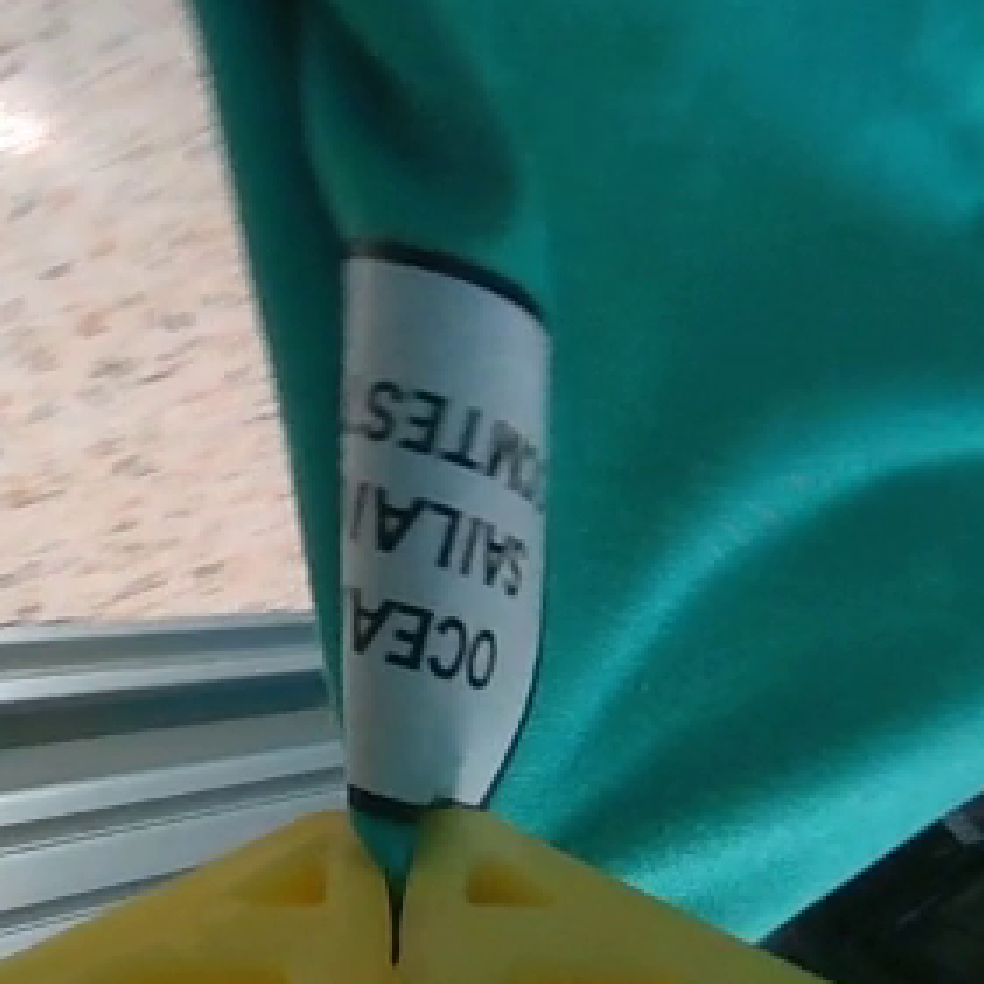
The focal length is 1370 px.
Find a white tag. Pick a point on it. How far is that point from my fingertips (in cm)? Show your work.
Where the fingertips would meet: at (396, 891), depth ≈ 9.3 cm
White tag: at (439, 516), depth ≈ 9.3 cm
Ahead = object depth - fingertip depth = 9.3 - 9.3 = 0.0 cm
Right of the fingertips ≈ 0.3 cm
Down from the fingertips ≈ -2.6 cm
Distance = √(ahead² + right² + down²) = √(0.0² + 0.3² + (-2.6)²) = 2.6 cm
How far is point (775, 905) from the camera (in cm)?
15.9
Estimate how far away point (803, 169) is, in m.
0.185
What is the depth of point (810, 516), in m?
0.173
